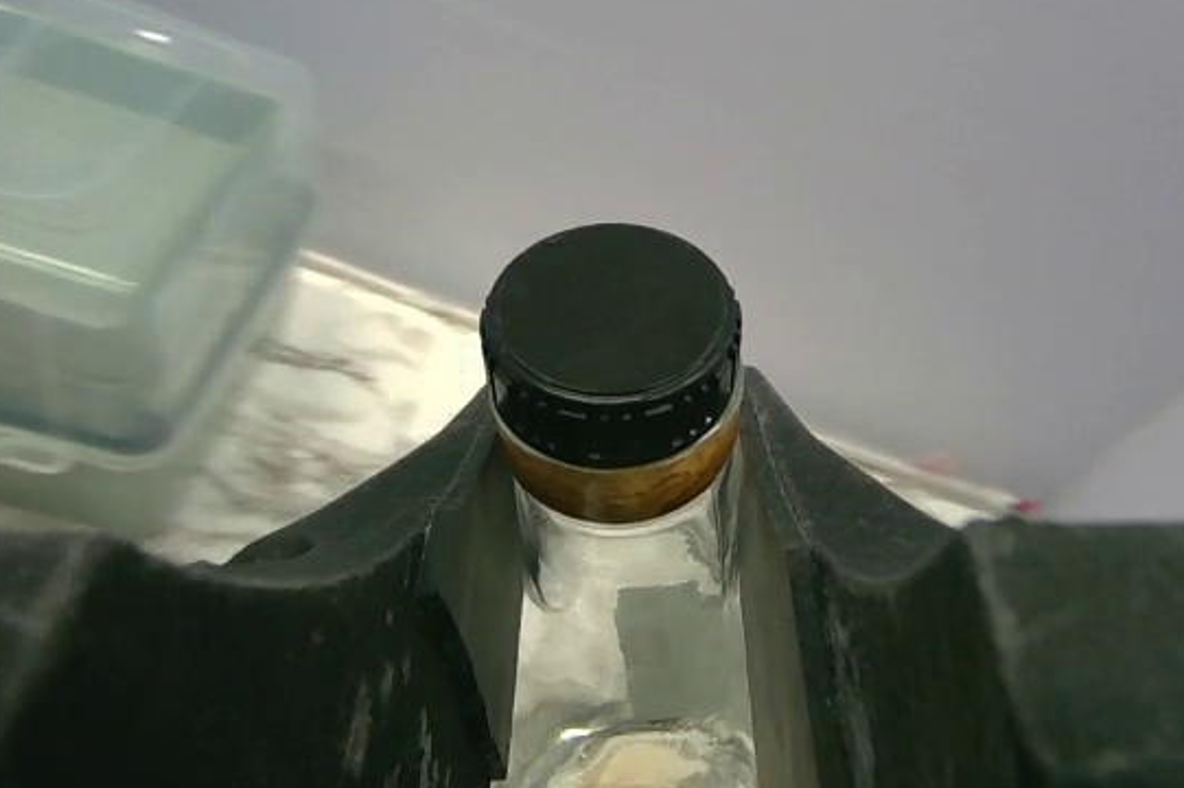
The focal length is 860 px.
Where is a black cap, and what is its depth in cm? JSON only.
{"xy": [613, 320], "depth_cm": 10.0}
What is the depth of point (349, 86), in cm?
54.8
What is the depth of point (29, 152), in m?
0.363
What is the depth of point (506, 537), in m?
0.108
